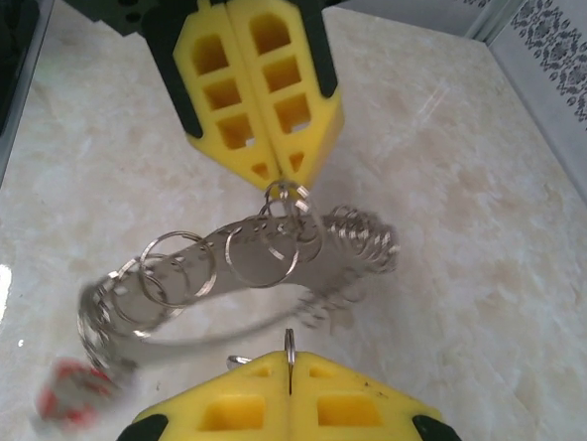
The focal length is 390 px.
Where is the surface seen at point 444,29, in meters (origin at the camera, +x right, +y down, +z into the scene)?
(0.300, -0.378, 0.775)

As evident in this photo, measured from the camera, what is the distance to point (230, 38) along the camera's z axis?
4.43 inches

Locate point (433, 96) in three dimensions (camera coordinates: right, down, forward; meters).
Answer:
(0.211, -0.185, 0.589)

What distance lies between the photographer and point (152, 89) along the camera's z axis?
16.49 inches

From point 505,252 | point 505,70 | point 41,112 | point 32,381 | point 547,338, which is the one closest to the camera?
point 32,381

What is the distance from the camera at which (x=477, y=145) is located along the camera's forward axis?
556 mm

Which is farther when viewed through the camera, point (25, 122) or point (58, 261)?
point (25, 122)

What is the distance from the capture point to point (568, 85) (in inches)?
25.10

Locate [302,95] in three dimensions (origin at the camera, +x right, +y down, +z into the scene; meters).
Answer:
(0.003, -0.037, 0.118)

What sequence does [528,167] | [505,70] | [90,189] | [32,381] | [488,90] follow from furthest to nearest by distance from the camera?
[505,70] → [488,90] → [528,167] → [90,189] → [32,381]

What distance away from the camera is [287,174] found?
0.126m

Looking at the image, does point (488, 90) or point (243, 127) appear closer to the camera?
point (243, 127)

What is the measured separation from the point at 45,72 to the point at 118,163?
133 millimetres

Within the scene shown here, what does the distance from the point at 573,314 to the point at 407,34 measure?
0.501 m

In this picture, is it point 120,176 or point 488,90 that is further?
point 488,90

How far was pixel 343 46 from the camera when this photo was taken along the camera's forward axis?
1.926 ft

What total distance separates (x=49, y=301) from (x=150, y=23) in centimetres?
24.2

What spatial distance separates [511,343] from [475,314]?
4.4 cm

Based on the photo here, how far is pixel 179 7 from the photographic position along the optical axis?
11.1cm

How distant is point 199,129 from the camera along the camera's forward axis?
0.402 ft

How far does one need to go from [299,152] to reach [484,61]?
729 millimetres

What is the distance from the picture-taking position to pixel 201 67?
11.9 centimetres

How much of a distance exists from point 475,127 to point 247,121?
1.796ft
